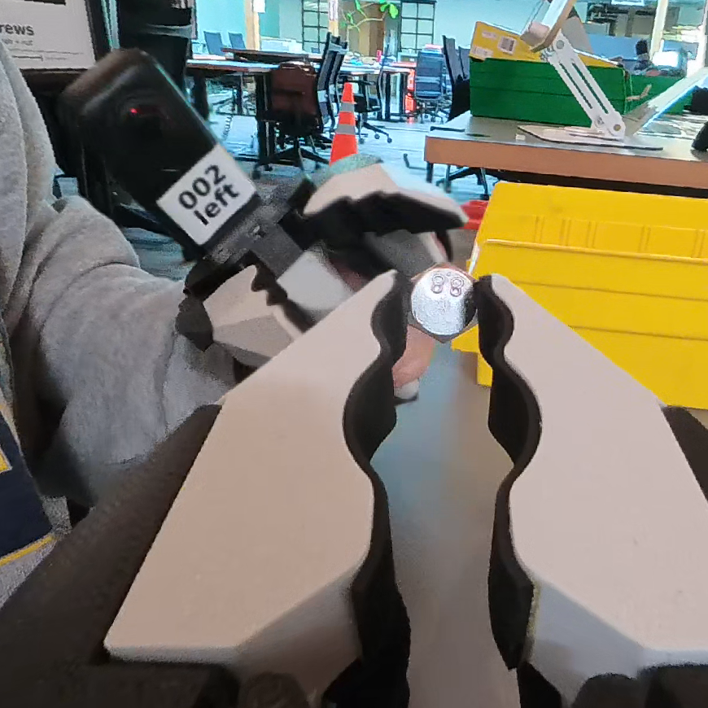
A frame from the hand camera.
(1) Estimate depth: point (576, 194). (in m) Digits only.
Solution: 0.546
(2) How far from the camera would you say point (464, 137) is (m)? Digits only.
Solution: 0.821
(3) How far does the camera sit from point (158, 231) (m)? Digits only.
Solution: 3.032
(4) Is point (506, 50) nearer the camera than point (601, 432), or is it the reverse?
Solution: point (601, 432)
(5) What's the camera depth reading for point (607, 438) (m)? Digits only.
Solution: 0.086
